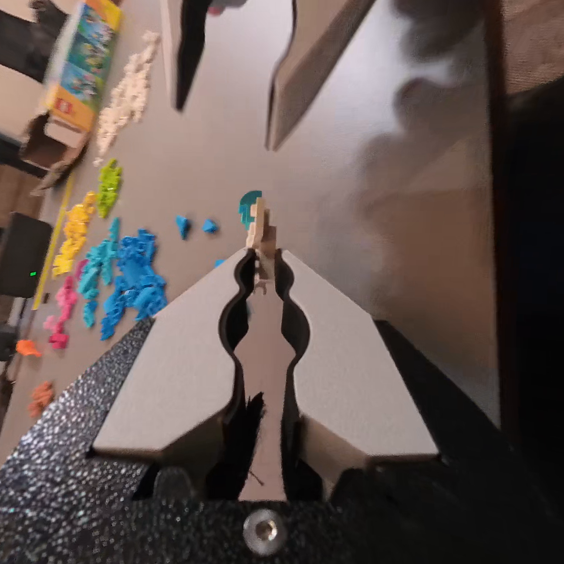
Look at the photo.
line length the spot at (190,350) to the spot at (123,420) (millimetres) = 22
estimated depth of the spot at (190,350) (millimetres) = 83
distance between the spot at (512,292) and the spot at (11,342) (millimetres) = 644
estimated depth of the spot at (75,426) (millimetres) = 65
